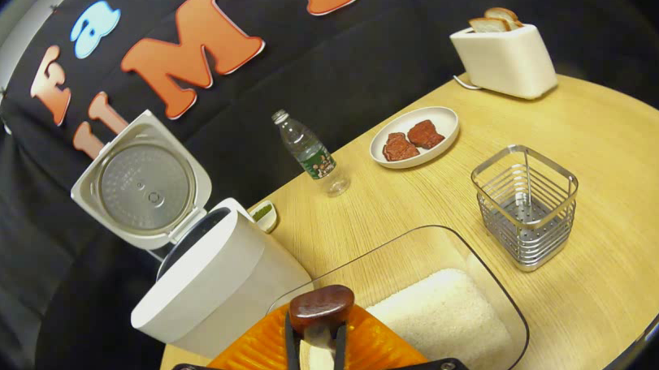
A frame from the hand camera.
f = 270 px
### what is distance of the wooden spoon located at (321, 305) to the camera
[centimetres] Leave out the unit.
10.6

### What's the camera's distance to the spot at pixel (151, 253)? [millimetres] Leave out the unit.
892

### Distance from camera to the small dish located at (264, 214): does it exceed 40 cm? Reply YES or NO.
YES

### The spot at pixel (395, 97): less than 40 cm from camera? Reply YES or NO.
NO

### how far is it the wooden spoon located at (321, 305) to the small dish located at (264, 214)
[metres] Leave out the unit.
0.593

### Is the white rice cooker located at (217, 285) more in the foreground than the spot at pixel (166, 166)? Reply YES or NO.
YES

